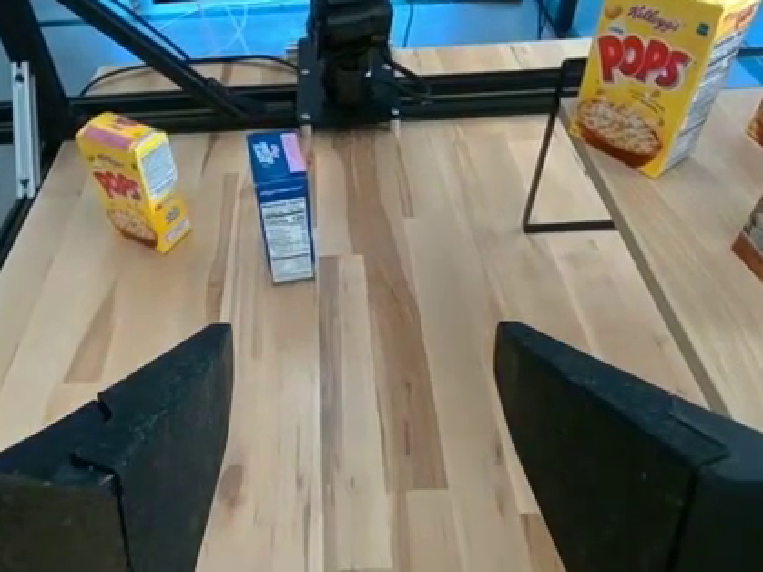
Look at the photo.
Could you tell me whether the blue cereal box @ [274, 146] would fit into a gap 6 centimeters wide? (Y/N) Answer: Y
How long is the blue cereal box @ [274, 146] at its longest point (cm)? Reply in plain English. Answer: Approximately 13.5 centimeters.
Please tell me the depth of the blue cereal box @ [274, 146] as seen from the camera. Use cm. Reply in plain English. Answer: Close to 49.7 centimeters.
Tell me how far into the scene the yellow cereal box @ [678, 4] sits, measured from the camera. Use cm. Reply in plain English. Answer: About 33.4 centimeters.
